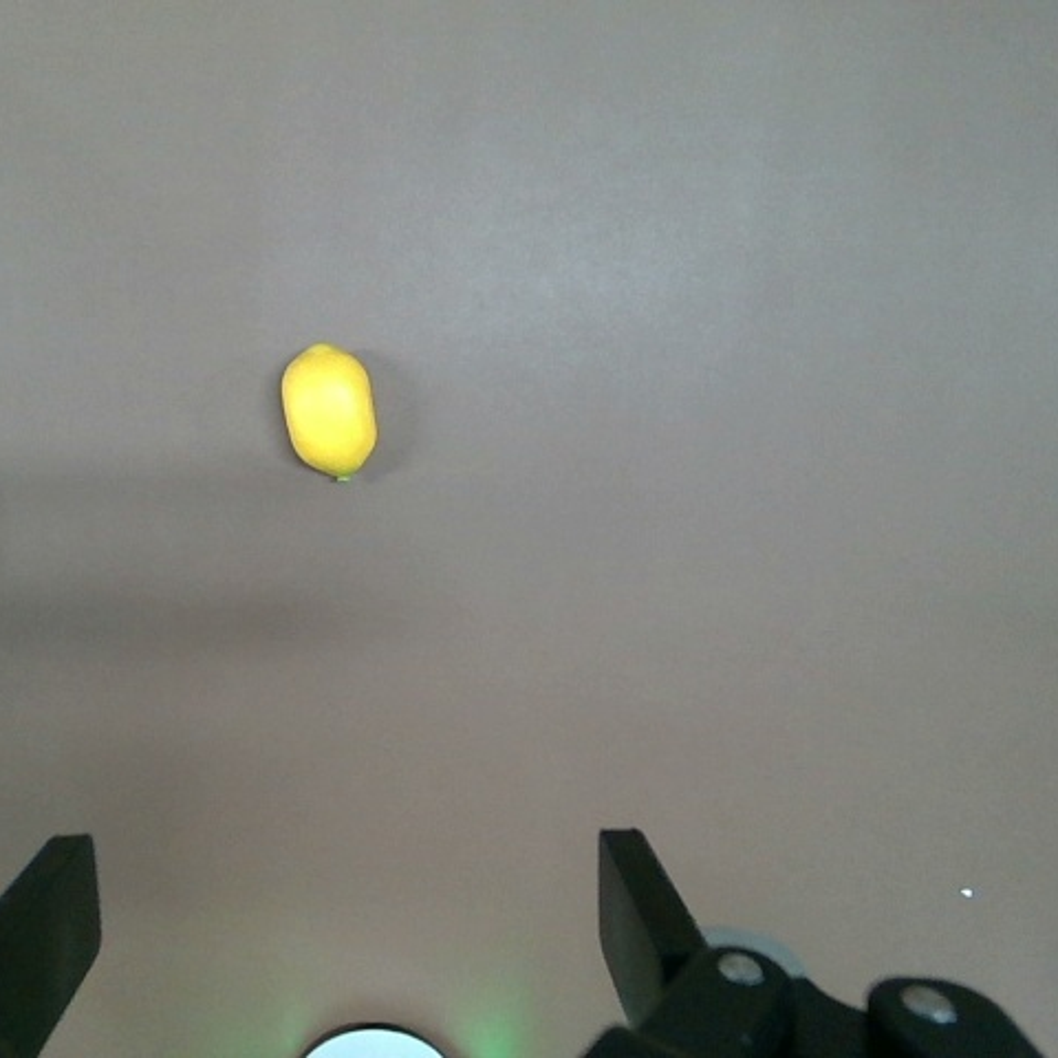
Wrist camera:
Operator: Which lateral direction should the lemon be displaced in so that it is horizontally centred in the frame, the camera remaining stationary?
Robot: right
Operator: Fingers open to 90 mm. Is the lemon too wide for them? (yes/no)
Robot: no
